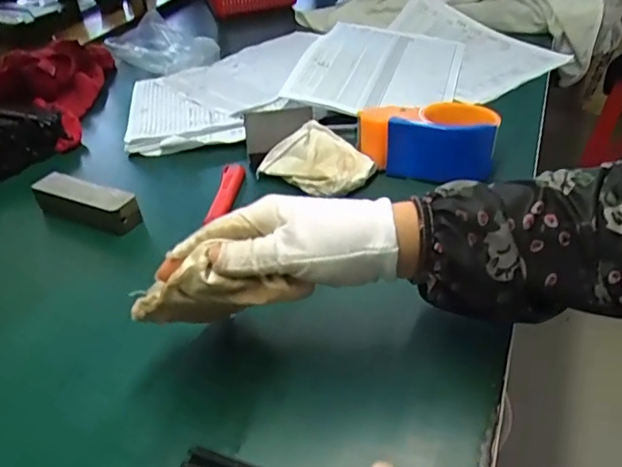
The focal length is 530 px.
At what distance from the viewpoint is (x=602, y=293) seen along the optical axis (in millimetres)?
309

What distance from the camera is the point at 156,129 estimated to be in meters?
0.677

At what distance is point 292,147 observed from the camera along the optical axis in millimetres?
564

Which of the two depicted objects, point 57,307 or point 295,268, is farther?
point 57,307

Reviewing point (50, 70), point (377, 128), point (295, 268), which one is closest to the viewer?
point (295, 268)

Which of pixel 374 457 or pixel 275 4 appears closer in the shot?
pixel 374 457

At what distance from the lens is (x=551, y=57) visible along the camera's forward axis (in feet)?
2.630

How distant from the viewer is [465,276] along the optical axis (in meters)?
0.309

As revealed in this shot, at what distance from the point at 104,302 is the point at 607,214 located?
0.584 m

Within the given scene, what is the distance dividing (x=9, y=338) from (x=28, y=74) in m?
0.364

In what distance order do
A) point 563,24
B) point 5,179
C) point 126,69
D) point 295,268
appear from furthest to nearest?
point 126,69
point 563,24
point 5,179
point 295,268

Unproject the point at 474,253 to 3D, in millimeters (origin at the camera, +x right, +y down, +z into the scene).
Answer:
(93, 11, 302)

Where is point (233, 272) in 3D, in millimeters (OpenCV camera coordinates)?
(-44, 23, 304)

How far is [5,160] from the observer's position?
0.629m

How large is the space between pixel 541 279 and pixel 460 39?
2.223 ft

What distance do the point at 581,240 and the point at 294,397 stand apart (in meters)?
0.235

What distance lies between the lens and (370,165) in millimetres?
547

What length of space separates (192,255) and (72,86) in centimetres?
61.4

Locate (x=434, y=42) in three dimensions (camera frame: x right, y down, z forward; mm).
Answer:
(198, -305, 851)

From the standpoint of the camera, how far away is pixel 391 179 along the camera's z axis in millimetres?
559

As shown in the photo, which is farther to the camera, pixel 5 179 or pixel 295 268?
pixel 5 179

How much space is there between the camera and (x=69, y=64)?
31.66 inches

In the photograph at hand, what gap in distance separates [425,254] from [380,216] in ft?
0.113
